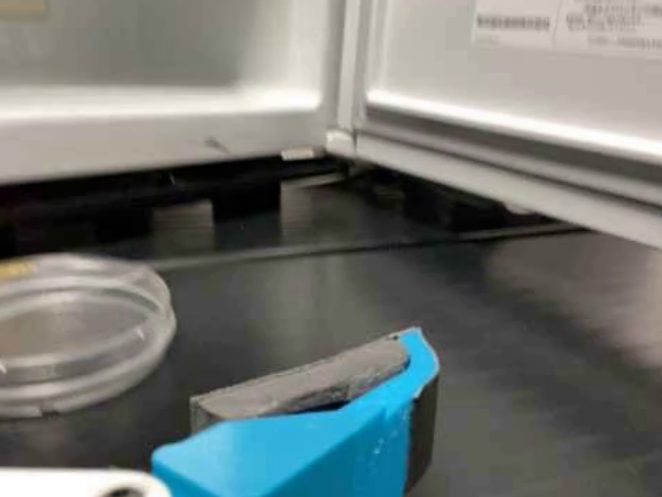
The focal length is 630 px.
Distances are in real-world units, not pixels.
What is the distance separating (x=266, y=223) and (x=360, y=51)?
0.462ft

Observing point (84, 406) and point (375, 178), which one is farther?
point (375, 178)

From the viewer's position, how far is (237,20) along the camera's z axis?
53.7 cm

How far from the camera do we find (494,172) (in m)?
0.378

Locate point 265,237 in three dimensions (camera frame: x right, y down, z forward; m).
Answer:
(-0.042, -0.007, 0.402)

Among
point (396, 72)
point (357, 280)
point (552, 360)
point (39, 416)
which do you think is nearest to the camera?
point (39, 416)

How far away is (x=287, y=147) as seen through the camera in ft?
1.560

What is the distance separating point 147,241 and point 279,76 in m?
0.198

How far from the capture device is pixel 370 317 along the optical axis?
296mm

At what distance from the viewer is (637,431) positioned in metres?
0.219

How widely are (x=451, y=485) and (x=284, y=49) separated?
15.45 inches

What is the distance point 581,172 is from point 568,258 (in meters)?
0.084

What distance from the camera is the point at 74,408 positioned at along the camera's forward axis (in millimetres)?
211

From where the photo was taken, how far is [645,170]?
295 mm

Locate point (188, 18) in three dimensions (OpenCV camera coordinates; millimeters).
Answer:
(-130, -209, 584)

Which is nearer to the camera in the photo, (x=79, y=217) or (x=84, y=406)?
(x=84, y=406)

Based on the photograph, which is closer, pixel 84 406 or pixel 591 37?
pixel 84 406

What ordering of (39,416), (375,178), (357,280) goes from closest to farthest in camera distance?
(39,416) < (357,280) < (375,178)

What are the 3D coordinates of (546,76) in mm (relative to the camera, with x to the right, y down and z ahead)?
(113, -90, 336)

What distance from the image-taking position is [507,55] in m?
0.356

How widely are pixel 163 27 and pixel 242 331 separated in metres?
0.434

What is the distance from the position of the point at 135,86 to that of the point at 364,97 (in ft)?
0.883

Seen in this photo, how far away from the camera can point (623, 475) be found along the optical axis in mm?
196
